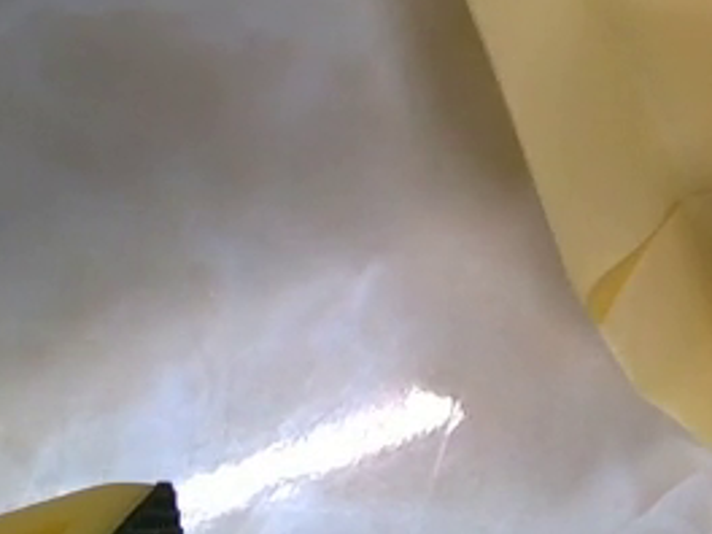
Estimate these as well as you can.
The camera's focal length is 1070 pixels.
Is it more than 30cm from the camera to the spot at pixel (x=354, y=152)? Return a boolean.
False
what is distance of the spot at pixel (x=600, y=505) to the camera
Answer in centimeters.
Around 18.1cm.
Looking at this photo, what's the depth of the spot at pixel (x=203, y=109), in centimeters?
I'd say 13.9cm.
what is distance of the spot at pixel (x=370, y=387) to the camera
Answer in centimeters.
About 15.8cm.
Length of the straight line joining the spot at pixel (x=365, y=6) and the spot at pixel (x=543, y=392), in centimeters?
~6.8cm
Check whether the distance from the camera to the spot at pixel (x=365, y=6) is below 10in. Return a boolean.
True
